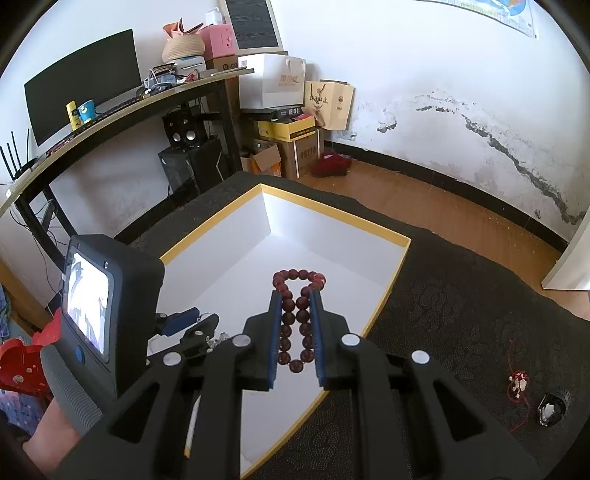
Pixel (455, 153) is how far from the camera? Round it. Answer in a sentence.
The depth of pixel (455, 153) is 108 cm.
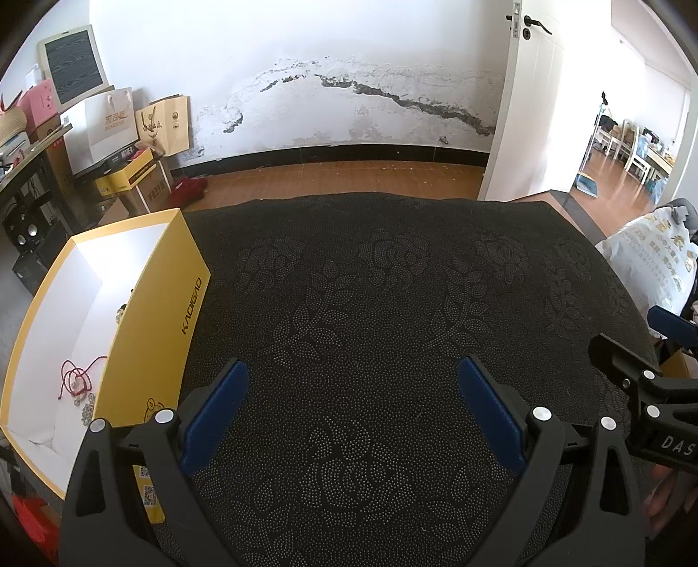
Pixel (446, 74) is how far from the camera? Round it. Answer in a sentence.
The depth of pixel (446, 74) is 107 cm.
